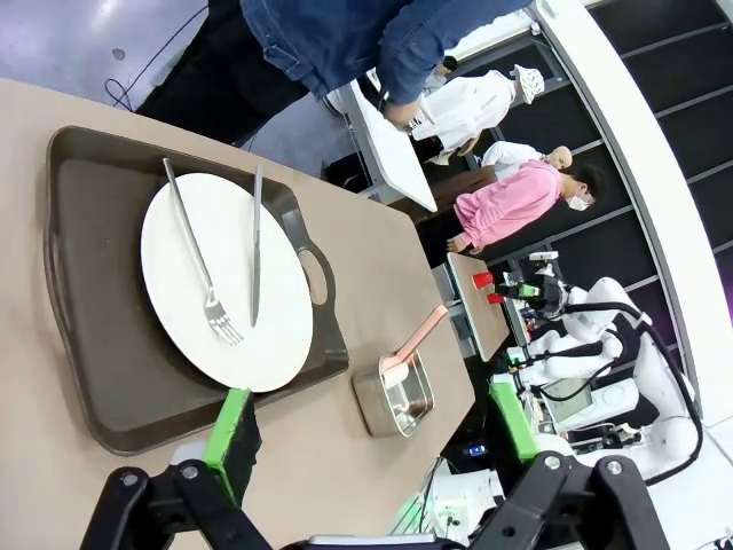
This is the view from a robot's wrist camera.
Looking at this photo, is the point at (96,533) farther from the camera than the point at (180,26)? no
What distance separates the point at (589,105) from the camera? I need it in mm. 3941 mm
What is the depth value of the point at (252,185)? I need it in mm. 535 mm
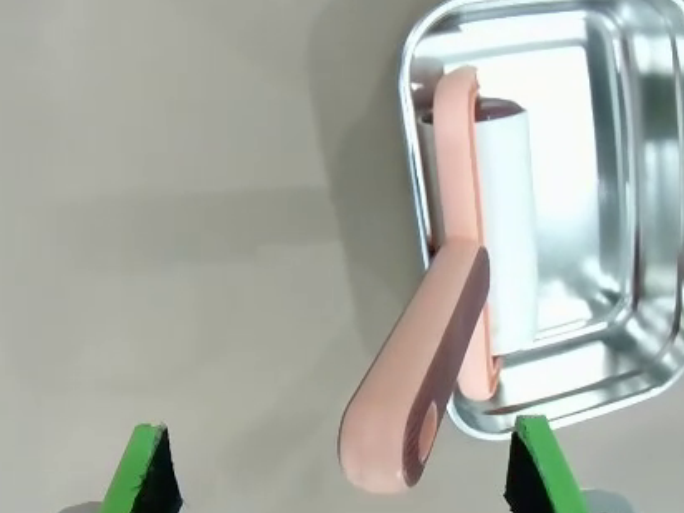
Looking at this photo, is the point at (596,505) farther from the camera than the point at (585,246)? no
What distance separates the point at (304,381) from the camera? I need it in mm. 295 mm
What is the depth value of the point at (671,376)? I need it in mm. 250 mm
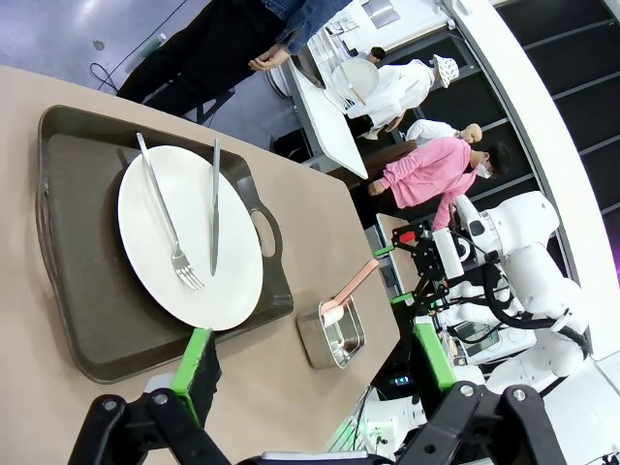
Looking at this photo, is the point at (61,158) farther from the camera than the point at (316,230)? no
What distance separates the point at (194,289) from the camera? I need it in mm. 408 mm
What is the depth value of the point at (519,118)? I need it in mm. 3780 mm
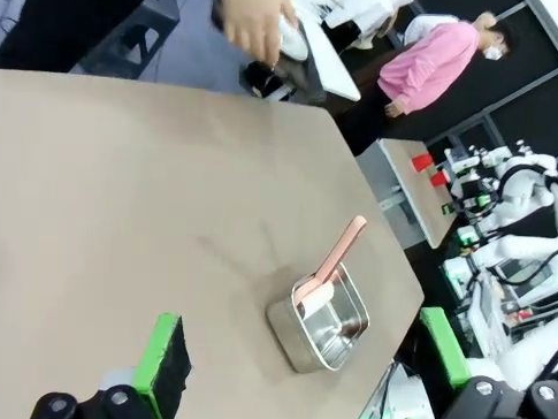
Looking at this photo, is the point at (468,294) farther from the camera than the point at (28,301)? yes
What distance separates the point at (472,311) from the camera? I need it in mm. 1893 mm
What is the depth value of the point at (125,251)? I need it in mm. 418 mm
